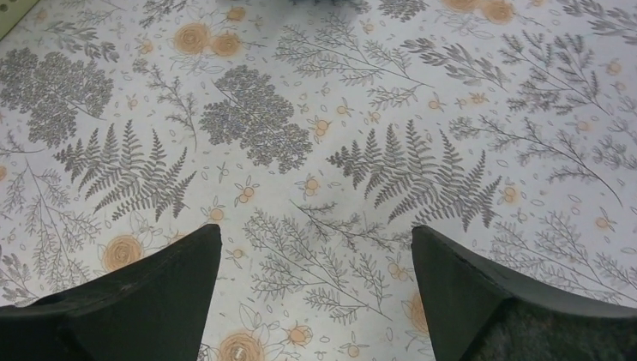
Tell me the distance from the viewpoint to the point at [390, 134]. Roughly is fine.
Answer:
The point at [390, 134] lies at roughly 36 cm from the camera.
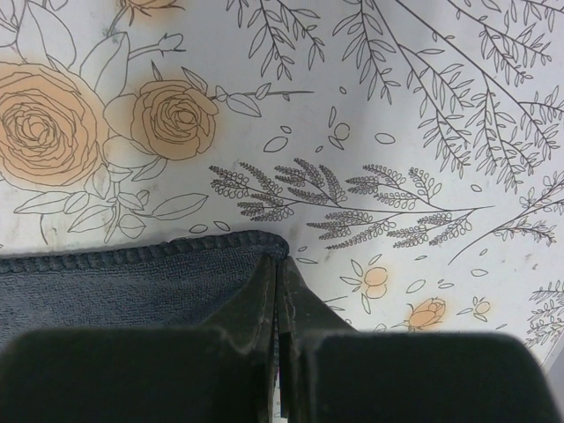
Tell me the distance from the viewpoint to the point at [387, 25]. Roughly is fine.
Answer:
The point at [387, 25] lies at roughly 12 cm from the camera.
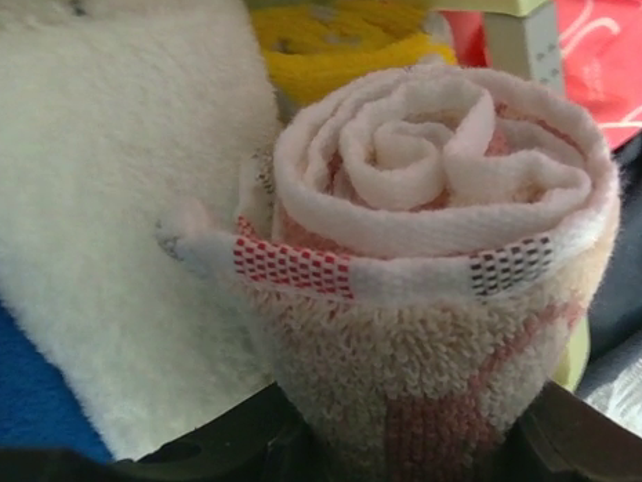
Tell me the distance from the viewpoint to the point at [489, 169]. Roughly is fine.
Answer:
The point at [489, 169] lies at roughly 8 cm from the camera.
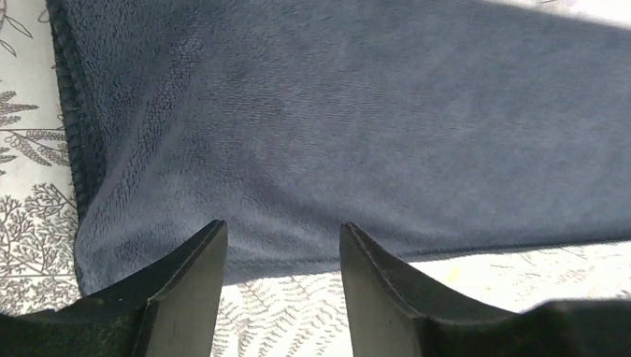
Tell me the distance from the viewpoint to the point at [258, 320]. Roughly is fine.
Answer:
The point at [258, 320] lies at roughly 23 cm from the camera.
